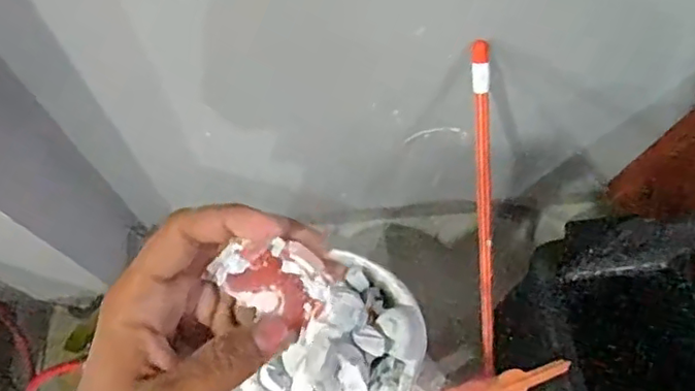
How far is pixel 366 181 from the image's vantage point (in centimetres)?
122.1

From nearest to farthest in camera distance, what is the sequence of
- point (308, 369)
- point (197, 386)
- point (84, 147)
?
1. point (197, 386)
2. point (84, 147)
3. point (308, 369)

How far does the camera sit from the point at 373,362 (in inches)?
41.21

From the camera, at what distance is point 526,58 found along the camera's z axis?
112.0 cm

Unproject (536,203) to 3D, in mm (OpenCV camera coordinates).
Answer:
(450, 19, 1477)

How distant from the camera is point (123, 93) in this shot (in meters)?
0.871

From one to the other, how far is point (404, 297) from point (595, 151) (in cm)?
59.4

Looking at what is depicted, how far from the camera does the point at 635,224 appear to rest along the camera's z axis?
3.358ft

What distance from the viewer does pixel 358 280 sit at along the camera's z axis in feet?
3.539

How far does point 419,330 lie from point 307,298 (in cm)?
78.7

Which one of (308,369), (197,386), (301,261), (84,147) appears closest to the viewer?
(197,386)

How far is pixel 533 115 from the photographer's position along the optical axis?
119.0 centimetres

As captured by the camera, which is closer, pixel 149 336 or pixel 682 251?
pixel 149 336

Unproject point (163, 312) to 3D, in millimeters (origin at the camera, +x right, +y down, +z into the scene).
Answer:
(-85, 54, 279)

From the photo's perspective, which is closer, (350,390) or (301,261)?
(301,261)

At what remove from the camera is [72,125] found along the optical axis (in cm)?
89.9

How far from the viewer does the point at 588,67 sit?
3.654 ft

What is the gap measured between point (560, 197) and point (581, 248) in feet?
1.422

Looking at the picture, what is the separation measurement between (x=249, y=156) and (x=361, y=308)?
33.4 centimetres

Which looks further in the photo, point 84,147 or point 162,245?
point 84,147

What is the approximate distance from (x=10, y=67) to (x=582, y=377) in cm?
98.0

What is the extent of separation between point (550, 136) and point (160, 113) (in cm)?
75.2

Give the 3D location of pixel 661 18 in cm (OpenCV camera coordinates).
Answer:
(52.7, -29.9, 104.3)
